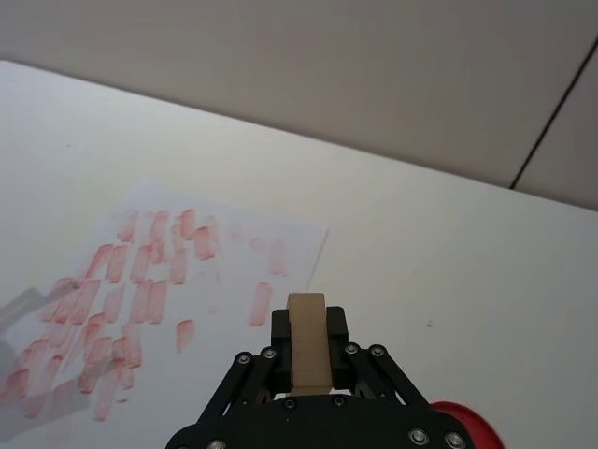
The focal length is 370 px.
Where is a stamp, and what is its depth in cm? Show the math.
Pixel: (308, 351)
Opposite edges: (291, 344), (328, 343)
Apparent size = sqrt((328 - 291)**2 + (344 - 343)**2) = 37 px
Real size ~ 1.6 cm
Depth = focal length * real size / apparent size = 370 * 1.6 / 37 = 16.0 cm
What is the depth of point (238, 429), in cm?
10.2
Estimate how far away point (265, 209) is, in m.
0.383
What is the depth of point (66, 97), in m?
0.494
